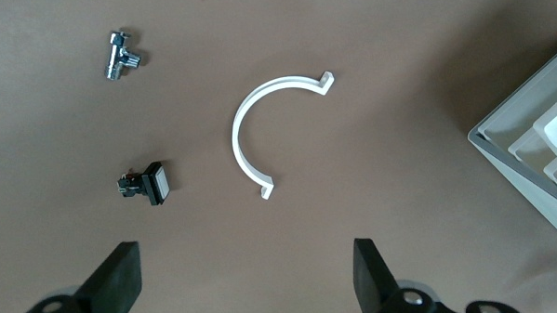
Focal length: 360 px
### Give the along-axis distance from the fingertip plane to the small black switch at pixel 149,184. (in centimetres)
~30.3 centimetres.

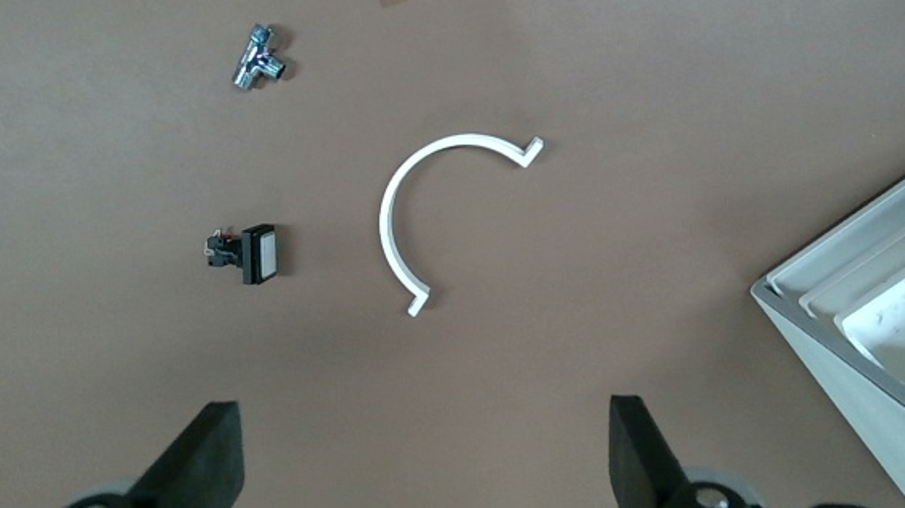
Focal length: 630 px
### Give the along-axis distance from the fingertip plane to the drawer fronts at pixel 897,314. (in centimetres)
~26.2 centimetres.

